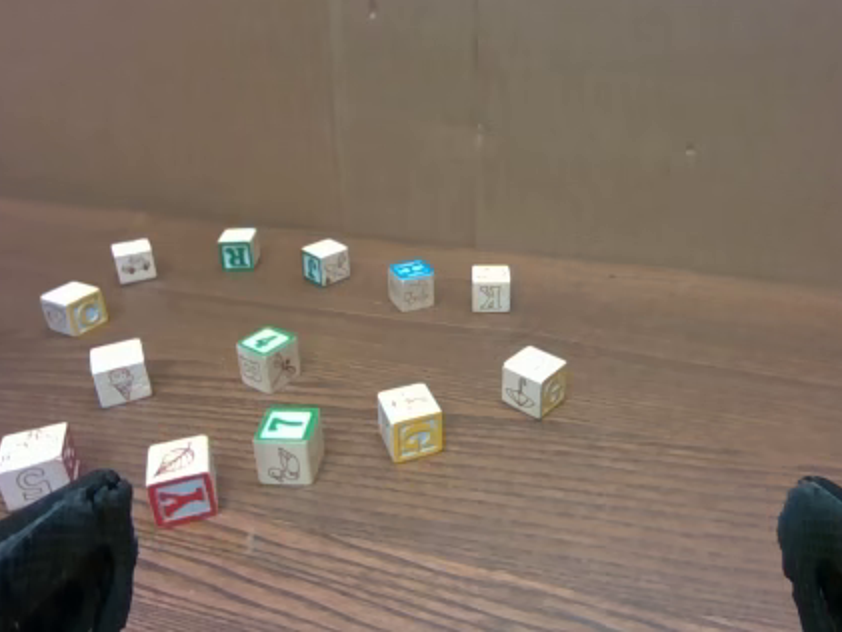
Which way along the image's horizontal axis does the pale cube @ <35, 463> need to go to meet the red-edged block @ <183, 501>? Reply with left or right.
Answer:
right
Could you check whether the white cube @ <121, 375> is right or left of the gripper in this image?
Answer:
left
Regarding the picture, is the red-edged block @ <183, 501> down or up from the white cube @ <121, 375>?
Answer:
down
